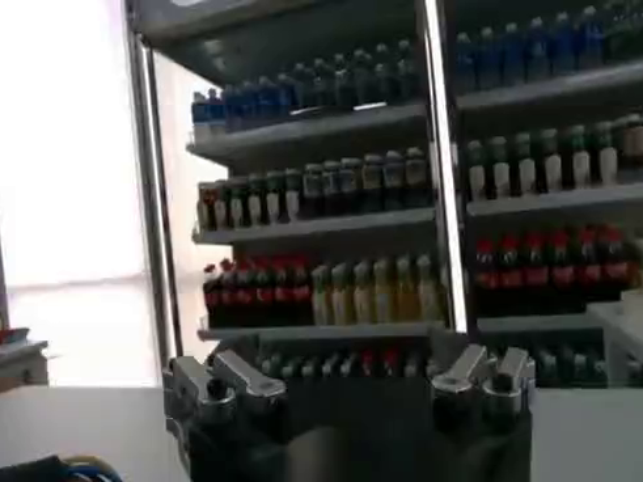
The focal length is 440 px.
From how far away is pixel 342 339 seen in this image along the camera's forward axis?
1.662m

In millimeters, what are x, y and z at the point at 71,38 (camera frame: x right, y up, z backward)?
(-1456, 1176, -2572)

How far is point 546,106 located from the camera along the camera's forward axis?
52.50 inches

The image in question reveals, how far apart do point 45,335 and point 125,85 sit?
1.626m

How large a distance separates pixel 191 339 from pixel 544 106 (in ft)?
6.659

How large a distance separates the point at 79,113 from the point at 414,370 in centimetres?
239.8

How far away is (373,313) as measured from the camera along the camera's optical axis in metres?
1.426

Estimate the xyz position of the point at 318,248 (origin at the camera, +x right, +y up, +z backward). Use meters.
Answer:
(-0.010, -0.032, -1.849)

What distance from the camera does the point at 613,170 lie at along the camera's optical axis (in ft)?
4.046

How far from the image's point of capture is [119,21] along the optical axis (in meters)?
2.457

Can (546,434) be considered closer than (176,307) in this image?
Yes

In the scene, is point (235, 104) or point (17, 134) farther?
point (17, 134)

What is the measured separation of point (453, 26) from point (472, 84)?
28.9cm

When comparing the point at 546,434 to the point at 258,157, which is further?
the point at 258,157

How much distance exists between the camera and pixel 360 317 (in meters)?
1.439

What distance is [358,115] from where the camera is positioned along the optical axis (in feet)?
4.776

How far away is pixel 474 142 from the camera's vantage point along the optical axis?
1387 mm

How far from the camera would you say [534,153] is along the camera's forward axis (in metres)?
1.312

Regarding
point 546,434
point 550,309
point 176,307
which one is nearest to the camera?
point 546,434

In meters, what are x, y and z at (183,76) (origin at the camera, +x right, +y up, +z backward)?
(-0.733, 0.875, -2.347)

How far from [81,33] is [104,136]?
24.08 inches

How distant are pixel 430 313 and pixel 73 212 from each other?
7.416 feet

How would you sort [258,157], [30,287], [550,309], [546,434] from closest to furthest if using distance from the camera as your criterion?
[546,434] < [550,309] < [258,157] < [30,287]
